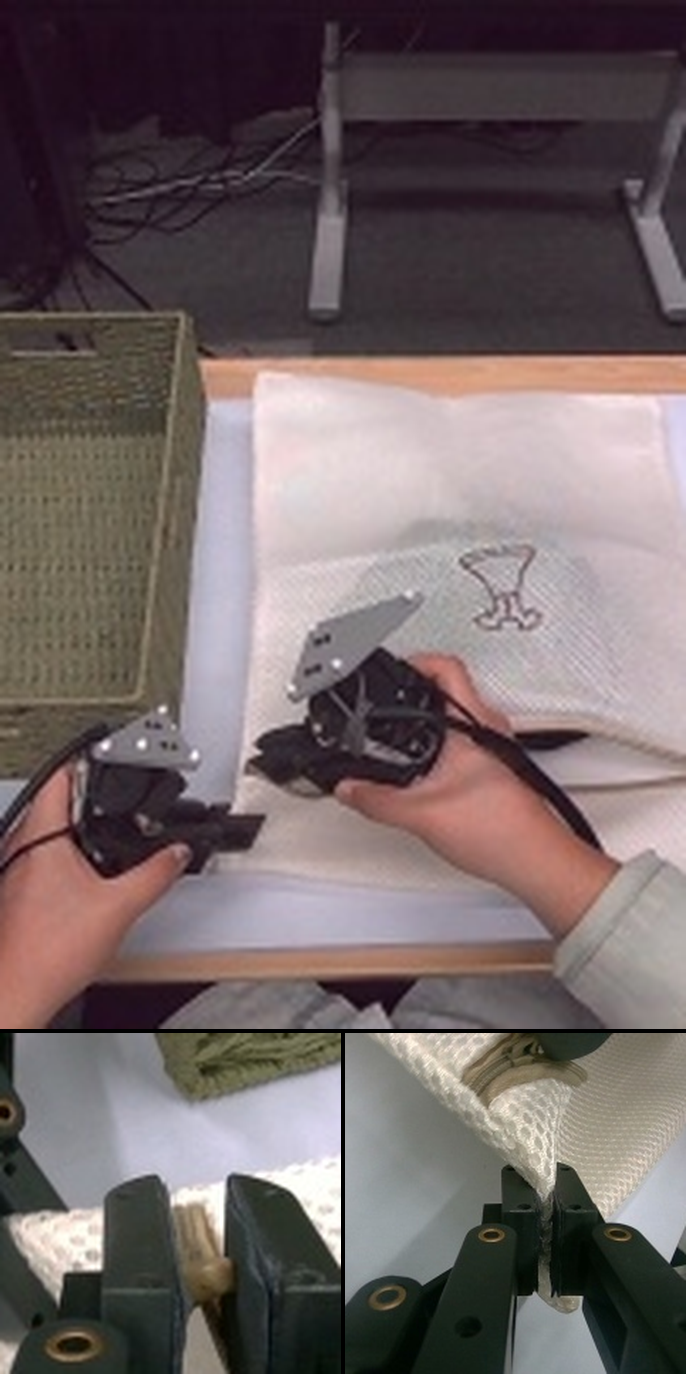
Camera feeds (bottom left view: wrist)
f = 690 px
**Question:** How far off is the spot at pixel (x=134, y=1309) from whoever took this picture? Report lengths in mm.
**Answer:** roughly 73 mm

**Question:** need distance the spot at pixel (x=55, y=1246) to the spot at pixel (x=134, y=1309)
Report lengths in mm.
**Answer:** roughly 57 mm

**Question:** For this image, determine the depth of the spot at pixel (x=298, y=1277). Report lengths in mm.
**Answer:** roughly 77 mm

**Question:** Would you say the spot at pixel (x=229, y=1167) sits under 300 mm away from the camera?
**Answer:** yes

